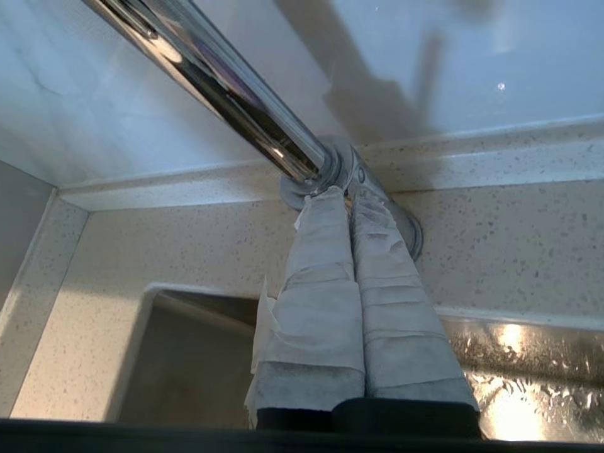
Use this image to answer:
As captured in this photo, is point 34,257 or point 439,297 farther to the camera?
point 34,257

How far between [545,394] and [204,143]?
396 millimetres

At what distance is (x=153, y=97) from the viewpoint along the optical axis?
304 millimetres

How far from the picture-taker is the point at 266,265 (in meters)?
0.348

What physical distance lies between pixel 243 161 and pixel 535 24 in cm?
23.3

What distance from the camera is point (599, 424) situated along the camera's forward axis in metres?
0.360

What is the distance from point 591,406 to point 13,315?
594mm

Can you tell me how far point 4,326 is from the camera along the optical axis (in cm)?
44.1

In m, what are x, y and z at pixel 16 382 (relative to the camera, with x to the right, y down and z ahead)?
(-0.310, 0.169, 0.440)

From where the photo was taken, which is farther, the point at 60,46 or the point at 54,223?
the point at 54,223

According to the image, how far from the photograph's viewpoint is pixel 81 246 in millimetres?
494

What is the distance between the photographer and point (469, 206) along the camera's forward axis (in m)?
0.283

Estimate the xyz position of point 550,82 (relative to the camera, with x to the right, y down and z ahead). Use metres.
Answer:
(0.130, -0.076, 0.210)

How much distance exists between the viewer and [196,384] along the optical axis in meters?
0.449

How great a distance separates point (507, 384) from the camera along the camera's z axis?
40.5cm

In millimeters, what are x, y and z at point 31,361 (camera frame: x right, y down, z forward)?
(-301, 150, 451)

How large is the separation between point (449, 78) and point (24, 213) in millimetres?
490

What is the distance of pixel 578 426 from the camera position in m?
0.367

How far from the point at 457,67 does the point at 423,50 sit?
21mm

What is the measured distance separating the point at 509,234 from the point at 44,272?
1.600ft

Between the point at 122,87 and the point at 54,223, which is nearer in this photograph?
the point at 122,87
